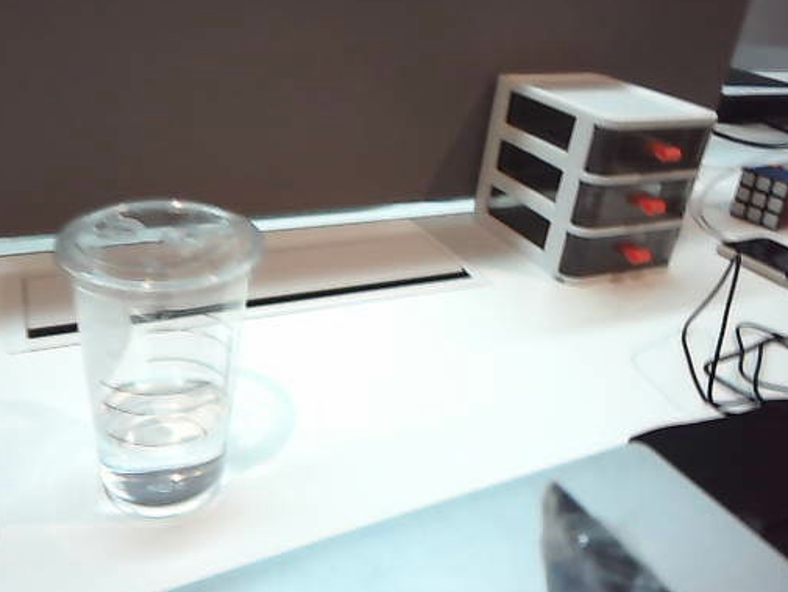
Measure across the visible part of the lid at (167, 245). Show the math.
Actual size ≈ 9.2 cm
Edge pixels: (56, 245), (261, 245)
Size in the image = 261 − 56 = 205 px
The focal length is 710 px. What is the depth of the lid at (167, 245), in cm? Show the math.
Distance = focal length × actual size / size in the image = 710 × 9.2 / 205 = 31.9 cm
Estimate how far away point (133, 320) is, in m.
0.31
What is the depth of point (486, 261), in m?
0.67
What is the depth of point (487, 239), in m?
0.72
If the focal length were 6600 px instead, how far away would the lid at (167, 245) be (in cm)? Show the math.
Distance = focal length × actual size / size in the image = 6600 × 9.2 / 205 = 296.2 cm
